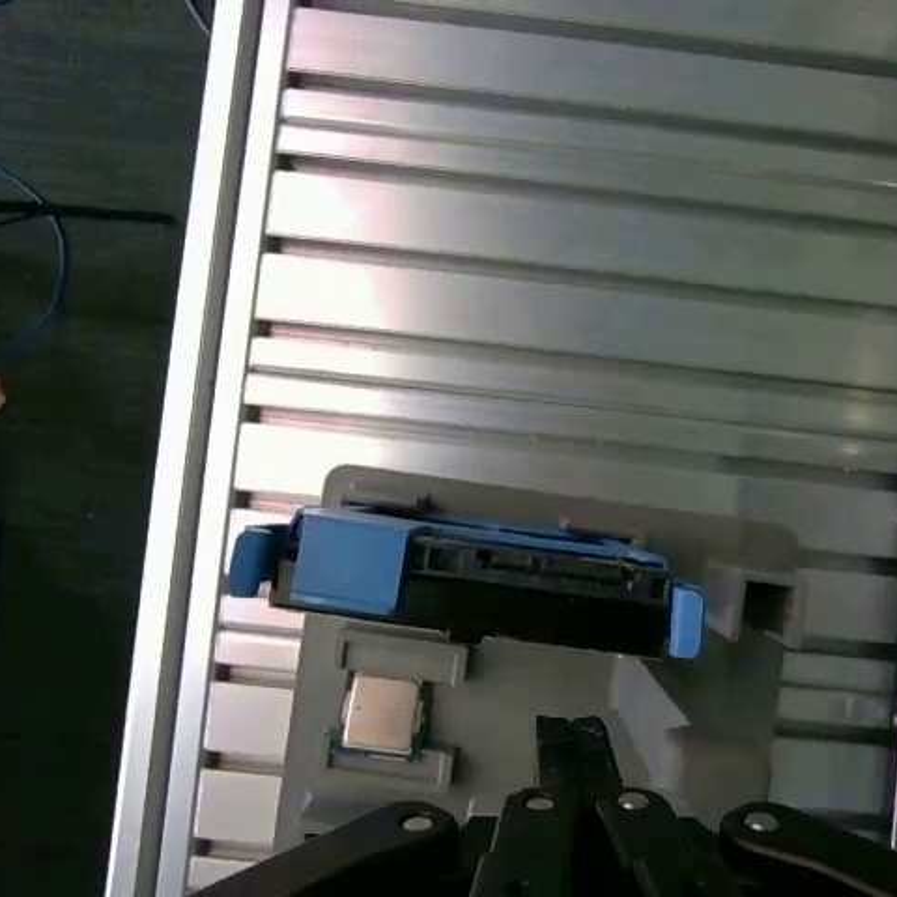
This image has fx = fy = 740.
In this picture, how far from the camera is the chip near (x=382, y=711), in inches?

~12.6 in

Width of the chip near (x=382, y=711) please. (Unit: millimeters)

~34 mm

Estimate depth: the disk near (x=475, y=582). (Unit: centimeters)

~18.5 cm

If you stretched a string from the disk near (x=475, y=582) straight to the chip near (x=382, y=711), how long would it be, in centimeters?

~16.4 cm

